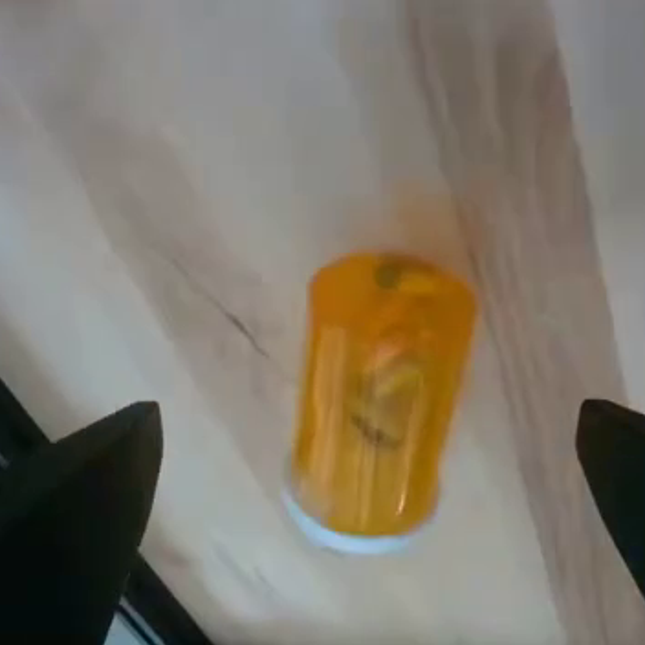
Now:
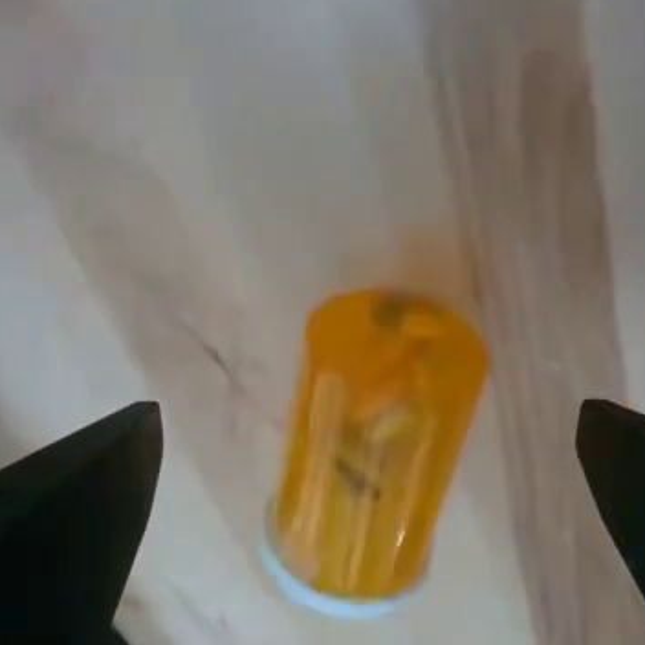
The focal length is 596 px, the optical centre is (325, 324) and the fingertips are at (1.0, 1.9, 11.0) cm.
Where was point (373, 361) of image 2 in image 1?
[375, 320]
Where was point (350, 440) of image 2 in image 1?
[358, 392]
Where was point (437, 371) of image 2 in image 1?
[433, 325]
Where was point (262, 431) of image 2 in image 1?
[285, 391]
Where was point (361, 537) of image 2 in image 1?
[371, 480]
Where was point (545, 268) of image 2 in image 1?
[531, 232]
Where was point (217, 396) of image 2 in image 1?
[241, 360]
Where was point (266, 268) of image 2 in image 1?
[276, 237]
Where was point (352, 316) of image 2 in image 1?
[353, 277]
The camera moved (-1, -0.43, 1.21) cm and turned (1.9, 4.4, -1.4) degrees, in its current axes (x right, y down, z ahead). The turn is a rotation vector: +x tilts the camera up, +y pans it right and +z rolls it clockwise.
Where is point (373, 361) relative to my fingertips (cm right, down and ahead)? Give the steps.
Match in image 1: (375, 320)
Lens distortion: small
Corrected for the turn = (375, 320) rotated by (-1.9, -4.4, 1.4) degrees = (329, 340)
Shift in x = 329 - 373 = -44 px
Pixels from centre = 329 - 325 = 4 px
Depth = (focal length * move right - pixels from centre * move ahead) / shift = (596 * (-1) - 4 * 1.21) / (-44) = (-596 - 4.84) / (-44) = -600.84 / (-44) = 13.7 cm
Right of the camera = (x - centre x) * depth / focal length = (373 - 325) * 13.7 / 596 = 1.1 cm
Down from the camera = (y - centre y) * depth / focal length = (361 - 324) * 13.7 / 596 = 0.9 cm
From the fingertips = (right, down, depth) - fingertips = (1.1, 0.9, 13.7) - (1.0, 1.9, 11.0) = (0.1, -1.0, 2.7) cm
Between the fingers? no
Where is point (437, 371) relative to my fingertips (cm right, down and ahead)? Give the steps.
Match in image 1: (433, 325)
Lens distortion: small
Corrected for the turn = (433, 325) rotated by (-1.9, -4.4, 1.4) degrees = (386, 347)
Shift in x = 386 - 437 = -51 px
Pixels from centre = 386 - 325 = 61 px
Depth = (focal length * move right - pixels from centre * move ahead) / shift = (596 * (-1) - 61 * 1.21) / (-51) = (-596 - 73.81) / (-51) = -669.81 / (-51) = 13.1 cm
Right of the camera = (x - centre x) * depth / focal length = (437 - 325) * 13.1 / 596 = 2.5 cm
Down from the camera = (y - centre y) * depth / focal length = (371 - 324) * 13.1 / 596 = 1.0 cm
From the fingertips = (right, down, depth) - fingertips = (2.5, 1.0, 13.1) - (1.0, 1.9, 11.0) = (1.5, -0.9, 2.1) cm
Between the fingers? no
